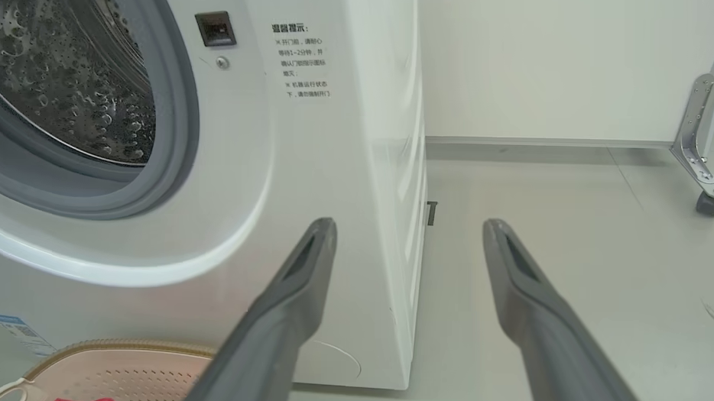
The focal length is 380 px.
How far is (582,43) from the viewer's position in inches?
26.56

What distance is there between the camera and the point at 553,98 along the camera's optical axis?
2.459ft

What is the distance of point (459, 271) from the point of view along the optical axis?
2.097 feet

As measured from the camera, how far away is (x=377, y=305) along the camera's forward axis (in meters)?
0.359

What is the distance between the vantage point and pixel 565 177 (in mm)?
819

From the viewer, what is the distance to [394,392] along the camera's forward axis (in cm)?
48.4

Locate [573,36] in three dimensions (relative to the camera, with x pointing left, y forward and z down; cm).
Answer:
(-39.8, 67.0, -30.5)

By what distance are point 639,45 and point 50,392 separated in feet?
3.354

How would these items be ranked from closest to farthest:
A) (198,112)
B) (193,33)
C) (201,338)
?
(193,33) → (198,112) → (201,338)

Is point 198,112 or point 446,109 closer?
point 198,112

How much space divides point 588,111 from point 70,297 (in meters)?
0.907

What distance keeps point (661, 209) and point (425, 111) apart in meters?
0.524

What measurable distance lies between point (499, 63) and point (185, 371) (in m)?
0.734

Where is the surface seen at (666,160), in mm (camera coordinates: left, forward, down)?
(-723, 812, -96)

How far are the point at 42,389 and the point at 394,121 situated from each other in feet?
1.590

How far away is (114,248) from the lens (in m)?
0.400

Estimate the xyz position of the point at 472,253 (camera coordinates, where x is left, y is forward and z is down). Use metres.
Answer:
(-0.210, 0.667, 0.096)

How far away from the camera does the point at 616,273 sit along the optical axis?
0.584 m

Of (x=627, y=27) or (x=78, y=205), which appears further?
(x=627, y=27)

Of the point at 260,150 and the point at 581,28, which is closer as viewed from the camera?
the point at 260,150

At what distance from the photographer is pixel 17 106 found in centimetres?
44.0

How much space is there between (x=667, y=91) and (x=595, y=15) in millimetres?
219

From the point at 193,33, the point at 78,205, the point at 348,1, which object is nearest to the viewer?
the point at 348,1
